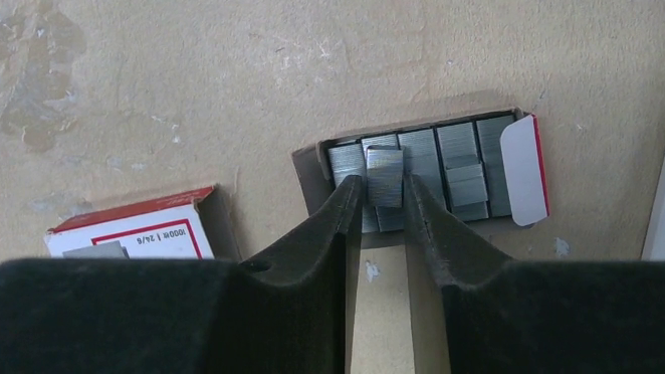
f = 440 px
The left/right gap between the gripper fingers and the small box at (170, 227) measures 77 millimeters to the left.
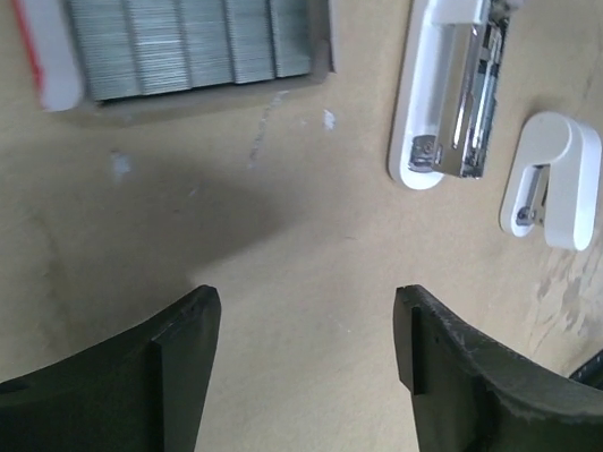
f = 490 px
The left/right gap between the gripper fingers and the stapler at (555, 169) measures 113 millimeters to the right.
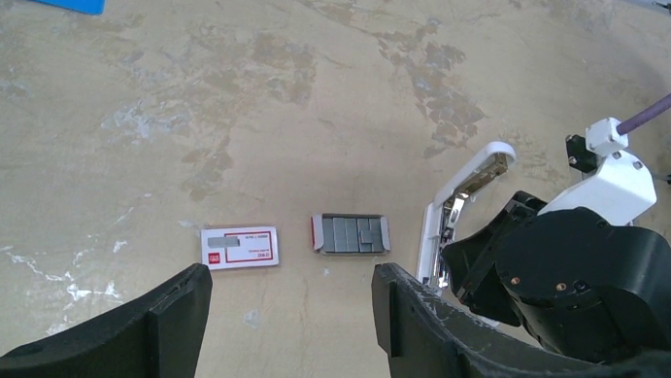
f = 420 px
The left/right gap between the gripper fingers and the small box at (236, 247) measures 67 millimeters to the left.
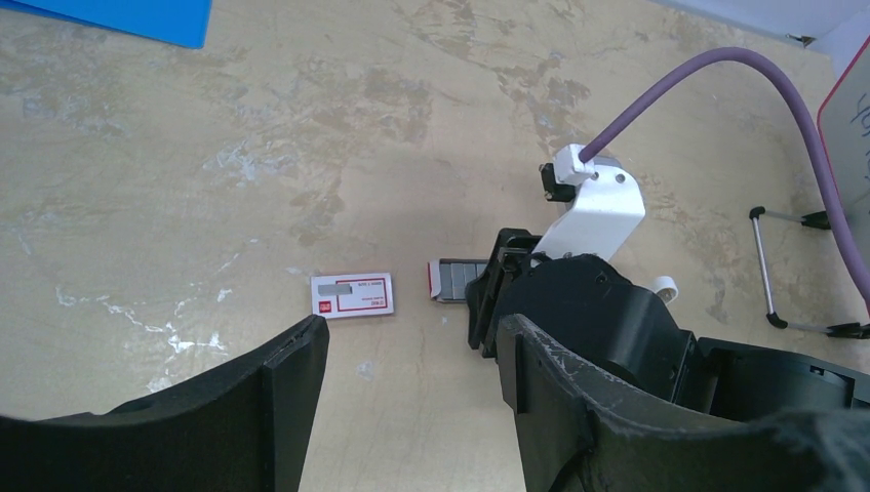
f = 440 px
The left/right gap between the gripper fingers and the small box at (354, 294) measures 67 millimeters to the left.
